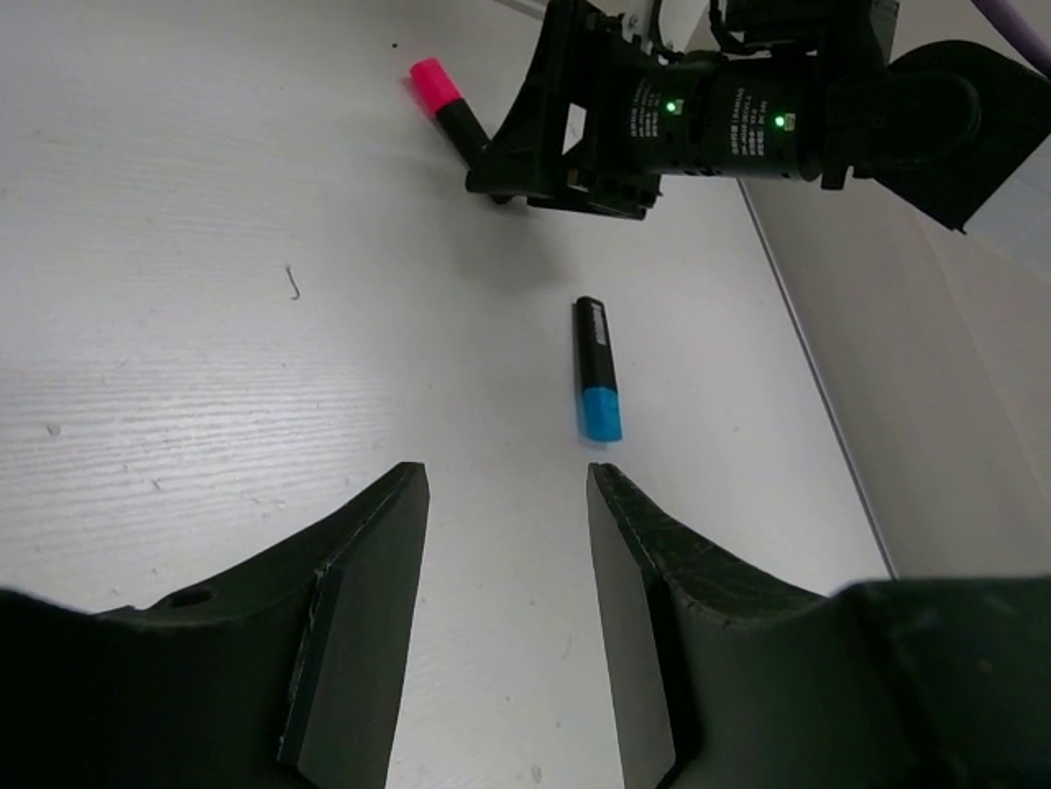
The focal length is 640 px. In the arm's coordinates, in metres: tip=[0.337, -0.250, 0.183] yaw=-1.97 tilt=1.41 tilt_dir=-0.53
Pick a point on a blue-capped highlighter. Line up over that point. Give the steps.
Blue-capped highlighter: at (600, 401)
Spot straight below the gripper: (266, 592)
Offset right in the picture ≈ 0.186 m
Offset up in the picture ≈ 0.141 m
Picture right, in the arm's axes = (cos(yaw), sin(yaw)) = (cos(-1.97), sin(-1.97)) = (-0.389, -0.921)
Picture up, in the arm's axes = (-sin(yaw), cos(yaw)) = (0.921, -0.389)
Move = offset right · picture right + offset up · picture up = 0.186 · (-0.389, -0.921) + 0.141 · (0.921, -0.389) = (0.058, -0.226) m
Target = tip + move = (0.337, -0.250) + (0.058, -0.226) = (0.395, -0.476) m
Distance to move = √(0.058² + (-0.226)²) = 0.233 m
Lined up to begin with (within 0.02 m)? 0.233 ≥ 0.02, so no
